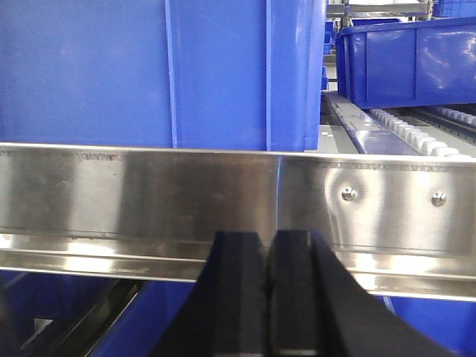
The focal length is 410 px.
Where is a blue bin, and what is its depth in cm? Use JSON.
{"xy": [459, 59], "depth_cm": 80.2}
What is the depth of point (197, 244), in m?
0.280
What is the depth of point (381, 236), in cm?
27.0
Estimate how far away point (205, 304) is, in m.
0.083
